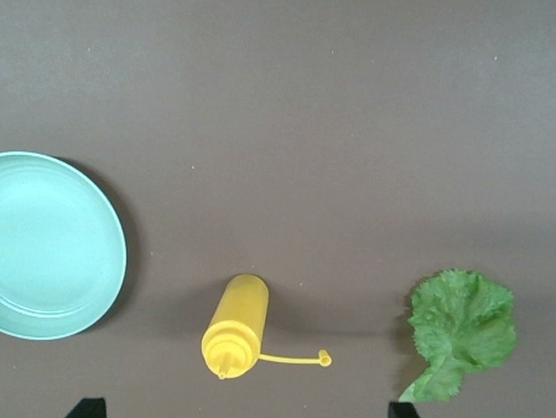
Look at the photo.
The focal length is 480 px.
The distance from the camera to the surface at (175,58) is 48 centimeters.
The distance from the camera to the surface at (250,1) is 47 centimeters.
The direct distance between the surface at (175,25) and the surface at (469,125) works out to 31 centimeters.
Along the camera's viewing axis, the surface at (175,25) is 47 centimeters out.
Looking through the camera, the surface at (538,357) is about 52 centimeters away.
